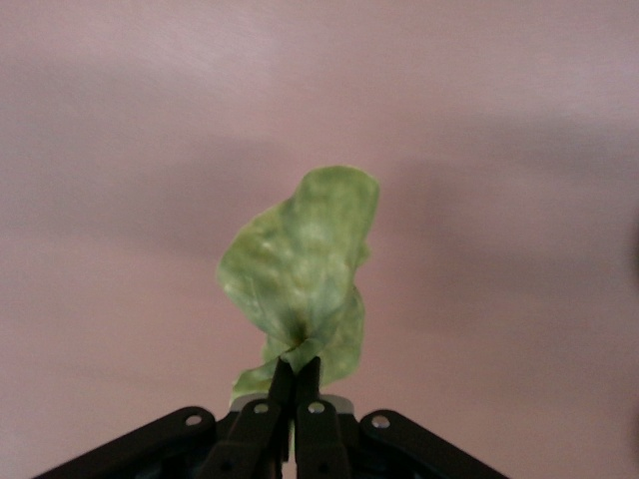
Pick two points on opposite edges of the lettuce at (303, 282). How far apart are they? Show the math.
True size ≈ 5.3 cm
Edge pixels: (216, 273), (356, 288)
Apparent size = √((356 - 216)² + (288 - 273)²) = 141 px
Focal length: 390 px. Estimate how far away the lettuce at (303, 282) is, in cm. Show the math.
Distance from the camera = focal length × true size / apparent size = 390 × 5.3 / 141 = 14.7 cm
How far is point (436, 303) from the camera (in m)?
0.338
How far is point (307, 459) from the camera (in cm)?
8.7
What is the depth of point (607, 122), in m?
0.271
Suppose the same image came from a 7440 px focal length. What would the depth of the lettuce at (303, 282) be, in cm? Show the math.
Distance from the camera = focal length × true size / apparent size = 7440 × 5.3 / 141 = 279.7 cm
